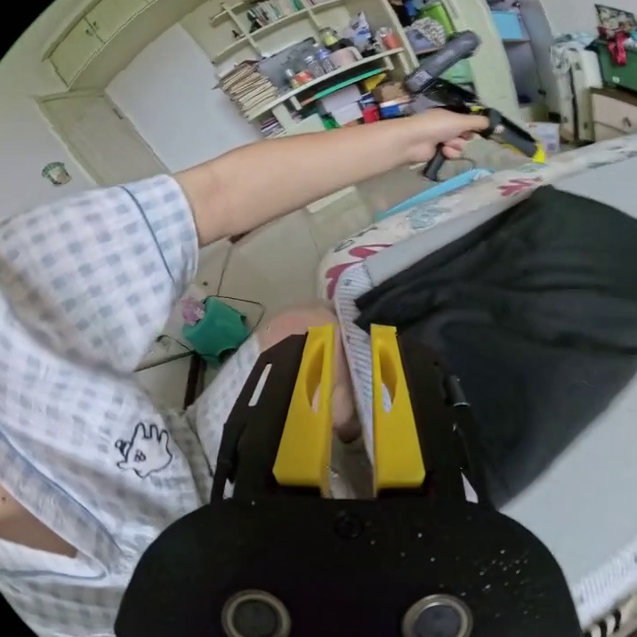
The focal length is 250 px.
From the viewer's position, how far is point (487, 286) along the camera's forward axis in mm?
218

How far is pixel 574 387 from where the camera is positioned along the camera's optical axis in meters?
0.115

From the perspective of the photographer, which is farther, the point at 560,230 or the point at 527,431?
the point at 560,230

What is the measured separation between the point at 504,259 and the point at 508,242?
0.026 m

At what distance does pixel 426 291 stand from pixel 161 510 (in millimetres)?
363

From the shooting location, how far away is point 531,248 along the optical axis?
19.6 cm

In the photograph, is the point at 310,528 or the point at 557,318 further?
the point at 557,318

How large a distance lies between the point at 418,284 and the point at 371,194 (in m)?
1.601

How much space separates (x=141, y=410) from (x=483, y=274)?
382 mm

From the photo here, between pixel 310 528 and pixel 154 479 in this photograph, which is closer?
pixel 310 528

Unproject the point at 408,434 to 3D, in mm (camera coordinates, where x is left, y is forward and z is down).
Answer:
(-25, 64, 33)

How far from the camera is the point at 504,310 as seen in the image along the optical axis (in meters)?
0.191

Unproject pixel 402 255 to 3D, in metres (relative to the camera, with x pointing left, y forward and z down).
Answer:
(-0.115, 0.333, -0.089)

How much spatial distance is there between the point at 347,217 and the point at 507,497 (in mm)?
1663

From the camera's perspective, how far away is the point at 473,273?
0.788 ft

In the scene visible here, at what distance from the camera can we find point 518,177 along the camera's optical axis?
336 millimetres

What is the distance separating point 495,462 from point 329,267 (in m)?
0.368

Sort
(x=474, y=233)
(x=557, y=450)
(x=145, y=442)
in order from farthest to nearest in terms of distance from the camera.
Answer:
1. (x=474, y=233)
2. (x=145, y=442)
3. (x=557, y=450)

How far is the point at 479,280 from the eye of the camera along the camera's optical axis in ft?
0.750

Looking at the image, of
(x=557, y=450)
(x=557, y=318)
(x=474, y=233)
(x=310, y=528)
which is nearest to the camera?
(x=310, y=528)

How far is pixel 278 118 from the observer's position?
1.417 meters

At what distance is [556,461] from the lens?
0.103m

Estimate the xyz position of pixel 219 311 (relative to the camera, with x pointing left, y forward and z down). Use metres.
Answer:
(0.540, 1.327, -0.040)
